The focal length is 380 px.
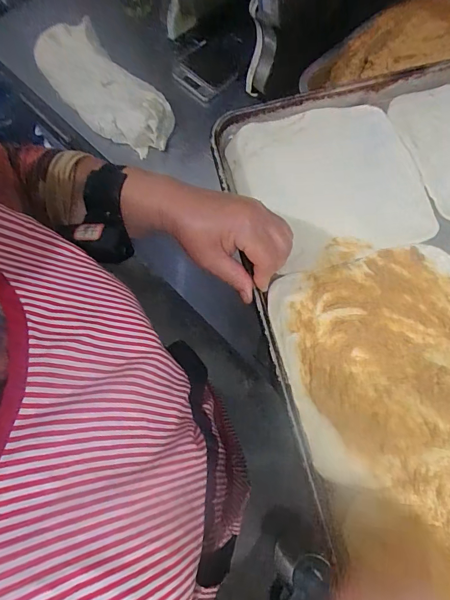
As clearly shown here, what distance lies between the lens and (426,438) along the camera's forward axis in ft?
1.082

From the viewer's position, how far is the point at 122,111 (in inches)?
25.98

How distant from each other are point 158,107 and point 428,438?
26.12 inches

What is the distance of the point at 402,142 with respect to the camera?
1.403 feet

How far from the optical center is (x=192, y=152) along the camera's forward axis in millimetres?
717

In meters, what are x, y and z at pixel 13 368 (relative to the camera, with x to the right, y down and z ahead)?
(-0.114, 0.037, 0.206)

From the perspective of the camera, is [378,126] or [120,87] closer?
[378,126]

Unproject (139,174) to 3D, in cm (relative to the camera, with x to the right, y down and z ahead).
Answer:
(-8.2, -12.0, 36.7)

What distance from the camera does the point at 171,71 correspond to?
75.4 cm

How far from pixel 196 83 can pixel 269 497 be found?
1.155 metres

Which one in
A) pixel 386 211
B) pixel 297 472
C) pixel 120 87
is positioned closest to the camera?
pixel 386 211

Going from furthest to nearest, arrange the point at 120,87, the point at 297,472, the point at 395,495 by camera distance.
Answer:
1. the point at 297,472
2. the point at 120,87
3. the point at 395,495

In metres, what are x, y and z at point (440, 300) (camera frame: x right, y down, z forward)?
(0.205, 0.001, 0.364)

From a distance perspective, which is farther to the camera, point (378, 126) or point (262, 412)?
point (262, 412)

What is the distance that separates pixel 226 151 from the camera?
42.7cm

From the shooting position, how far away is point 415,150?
423 millimetres

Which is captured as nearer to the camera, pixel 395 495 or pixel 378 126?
pixel 395 495

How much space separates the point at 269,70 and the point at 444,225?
1.444 ft

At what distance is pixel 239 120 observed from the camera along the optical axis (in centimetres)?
42.9

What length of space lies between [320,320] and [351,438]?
0.107 m

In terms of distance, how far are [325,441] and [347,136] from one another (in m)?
0.331

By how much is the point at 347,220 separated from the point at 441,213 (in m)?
0.095

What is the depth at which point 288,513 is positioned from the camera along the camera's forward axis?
46.34 inches
